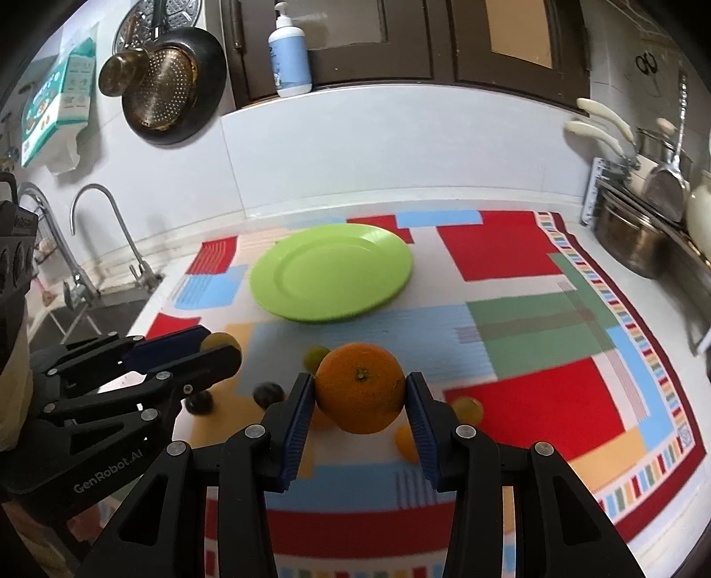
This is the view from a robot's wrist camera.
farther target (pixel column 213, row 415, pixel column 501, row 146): pixel column 501, row 146
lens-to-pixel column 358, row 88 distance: 32.2 centimetres
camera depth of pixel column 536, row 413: 19.4 centimetres
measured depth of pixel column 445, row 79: 35.0 centimetres
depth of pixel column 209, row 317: 33.2 centimetres
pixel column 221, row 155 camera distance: 37.8 centimetres
